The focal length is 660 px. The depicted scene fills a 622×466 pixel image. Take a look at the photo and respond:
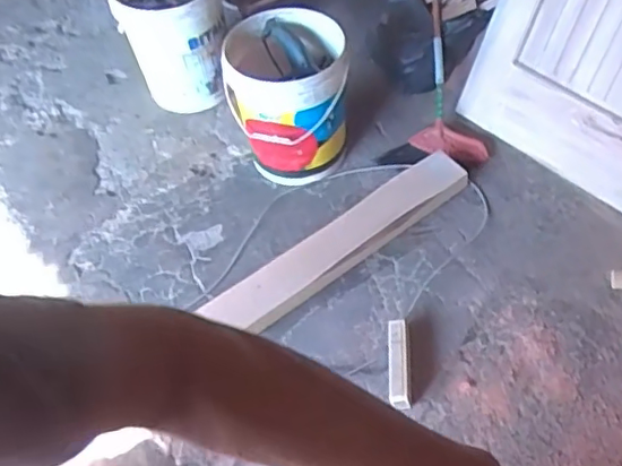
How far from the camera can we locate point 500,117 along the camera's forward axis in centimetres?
186.4

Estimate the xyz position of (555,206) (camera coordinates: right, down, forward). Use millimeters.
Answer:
(660, -71, 1743)

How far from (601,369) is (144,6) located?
1.46 meters

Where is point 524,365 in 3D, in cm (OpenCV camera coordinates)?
(48.4, 30.2, 146.2)

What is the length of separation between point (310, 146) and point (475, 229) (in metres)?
0.48

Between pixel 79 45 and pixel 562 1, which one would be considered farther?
pixel 79 45

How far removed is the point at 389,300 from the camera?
5.277ft

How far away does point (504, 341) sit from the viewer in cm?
150.0

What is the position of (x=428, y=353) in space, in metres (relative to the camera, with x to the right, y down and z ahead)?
(0.270, 0.277, 1.501)

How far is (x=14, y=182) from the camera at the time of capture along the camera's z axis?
1.91 metres

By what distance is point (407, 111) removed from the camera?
6.516 ft

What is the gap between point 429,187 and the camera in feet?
5.73

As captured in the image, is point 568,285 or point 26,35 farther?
point 26,35

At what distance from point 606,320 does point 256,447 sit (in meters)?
1.34

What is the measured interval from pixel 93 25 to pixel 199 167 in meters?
0.76

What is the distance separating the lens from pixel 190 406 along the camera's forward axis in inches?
15.09

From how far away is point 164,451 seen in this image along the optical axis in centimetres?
140.5

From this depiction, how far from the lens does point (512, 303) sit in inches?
61.50

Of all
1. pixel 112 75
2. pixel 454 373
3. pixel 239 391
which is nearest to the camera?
pixel 239 391

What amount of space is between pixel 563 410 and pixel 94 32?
6.094 ft

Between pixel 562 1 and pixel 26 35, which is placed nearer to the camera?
pixel 562 1

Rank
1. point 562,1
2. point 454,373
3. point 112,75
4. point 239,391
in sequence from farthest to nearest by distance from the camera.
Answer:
1. point 112,75
2. point 562,1
3. point 454,373
4. point 239,391

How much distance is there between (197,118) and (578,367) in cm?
125.1
